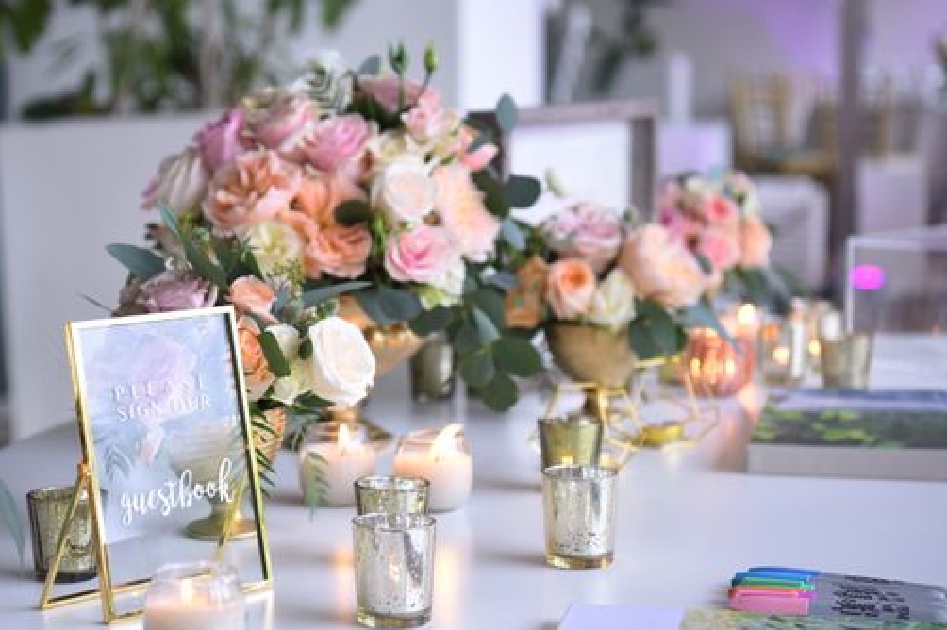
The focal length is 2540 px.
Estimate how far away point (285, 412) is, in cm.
184.9
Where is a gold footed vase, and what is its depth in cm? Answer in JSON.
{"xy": [385, 357], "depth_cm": 214.9}
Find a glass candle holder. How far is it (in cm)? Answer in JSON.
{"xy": [395, 568], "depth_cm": 162.0}
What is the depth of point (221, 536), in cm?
171.9
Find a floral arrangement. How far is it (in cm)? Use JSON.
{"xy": [366, 204], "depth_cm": 203.7}
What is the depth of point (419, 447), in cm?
190.7
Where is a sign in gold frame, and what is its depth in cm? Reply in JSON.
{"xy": [95, 427], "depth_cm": 163.9}
